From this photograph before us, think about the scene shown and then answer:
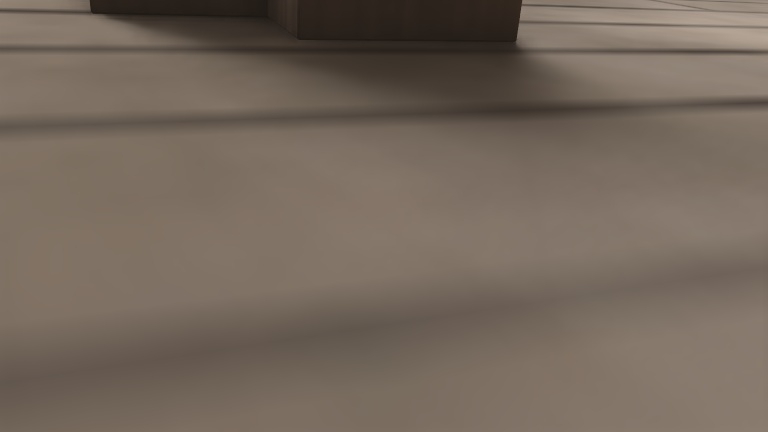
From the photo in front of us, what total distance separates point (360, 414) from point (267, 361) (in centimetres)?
3.0

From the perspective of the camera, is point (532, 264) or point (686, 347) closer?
point (686, 347)

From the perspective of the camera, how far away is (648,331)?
0.187 metres

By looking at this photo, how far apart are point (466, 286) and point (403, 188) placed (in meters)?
0.083

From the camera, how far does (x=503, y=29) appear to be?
0.677 meters

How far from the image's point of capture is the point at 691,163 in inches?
13.28

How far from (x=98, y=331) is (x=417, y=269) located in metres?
0.097

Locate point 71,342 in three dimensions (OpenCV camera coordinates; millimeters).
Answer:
(-80, 32, 164)

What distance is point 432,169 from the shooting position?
0.302 m

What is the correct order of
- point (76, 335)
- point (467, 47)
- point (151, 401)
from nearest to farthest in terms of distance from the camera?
1. point (151, 401)
2. point (76, 335)
3. point (467, 47)

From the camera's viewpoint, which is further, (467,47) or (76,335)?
(467,47)

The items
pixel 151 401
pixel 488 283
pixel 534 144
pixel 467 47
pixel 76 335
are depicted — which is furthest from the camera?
pixel 467 47

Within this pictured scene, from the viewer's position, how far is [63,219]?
228 mm

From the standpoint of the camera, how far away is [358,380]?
158 mm

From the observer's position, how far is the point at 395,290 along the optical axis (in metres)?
0.199

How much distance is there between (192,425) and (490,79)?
41.1cm

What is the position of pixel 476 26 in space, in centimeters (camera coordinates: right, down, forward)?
(9.6, -19.6, 66.4)

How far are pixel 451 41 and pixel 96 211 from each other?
19.51 inches

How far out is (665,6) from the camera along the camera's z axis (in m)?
1.249

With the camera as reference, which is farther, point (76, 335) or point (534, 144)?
point (534, 144)

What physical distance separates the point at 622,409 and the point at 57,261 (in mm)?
170

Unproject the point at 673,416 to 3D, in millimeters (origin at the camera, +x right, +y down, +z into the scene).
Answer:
(69, 48, 154)

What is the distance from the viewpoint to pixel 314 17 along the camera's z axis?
60.4 cm
